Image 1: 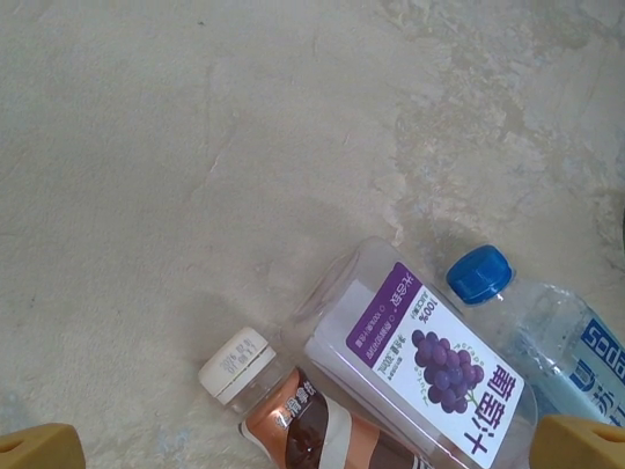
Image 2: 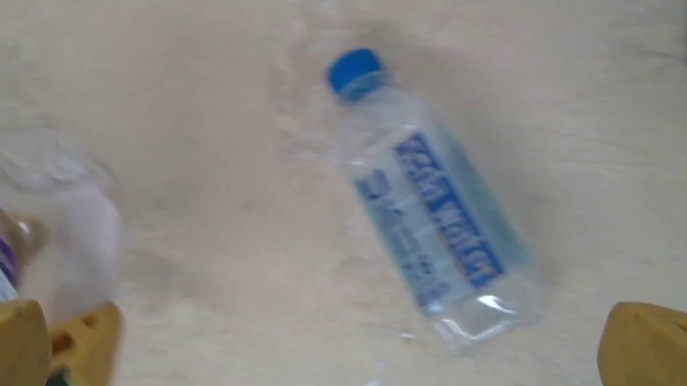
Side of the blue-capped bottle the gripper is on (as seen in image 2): left
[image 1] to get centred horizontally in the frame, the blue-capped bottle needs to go left.
